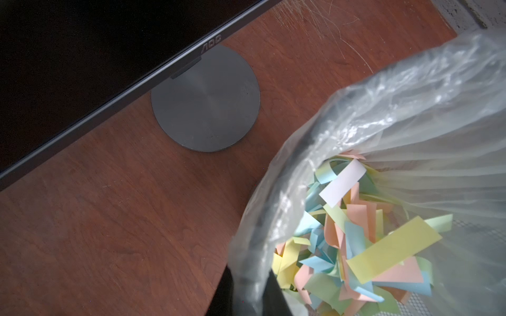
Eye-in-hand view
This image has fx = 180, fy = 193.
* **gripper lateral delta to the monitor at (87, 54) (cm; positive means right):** -10.9
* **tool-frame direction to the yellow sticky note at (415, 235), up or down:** down
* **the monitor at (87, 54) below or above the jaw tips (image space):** above
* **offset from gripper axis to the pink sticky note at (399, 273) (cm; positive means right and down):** [13.3, 6.8]
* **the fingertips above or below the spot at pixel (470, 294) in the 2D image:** above
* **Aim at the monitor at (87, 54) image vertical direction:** up
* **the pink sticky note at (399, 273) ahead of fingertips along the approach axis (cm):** 3.5
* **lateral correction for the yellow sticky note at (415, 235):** right
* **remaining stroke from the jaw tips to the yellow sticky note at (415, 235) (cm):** 4.1
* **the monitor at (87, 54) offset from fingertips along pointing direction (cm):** 7.3
